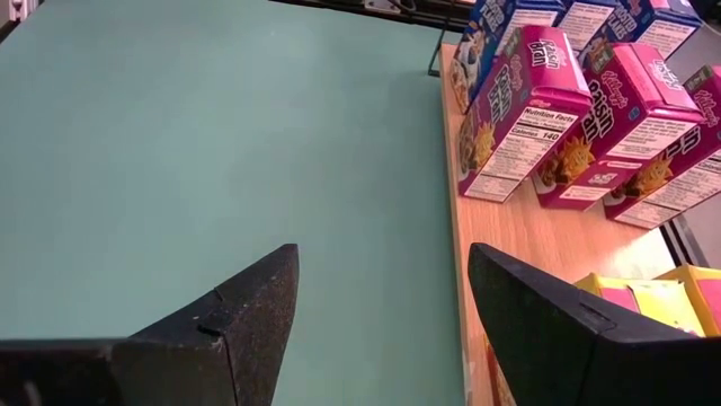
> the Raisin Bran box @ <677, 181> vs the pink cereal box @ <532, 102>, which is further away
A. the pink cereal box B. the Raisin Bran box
B.
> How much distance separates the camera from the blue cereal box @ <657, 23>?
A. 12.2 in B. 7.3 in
A.
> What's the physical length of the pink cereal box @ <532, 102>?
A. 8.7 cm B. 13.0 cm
B.
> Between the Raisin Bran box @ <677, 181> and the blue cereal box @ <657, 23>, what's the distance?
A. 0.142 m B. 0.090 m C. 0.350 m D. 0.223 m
A.
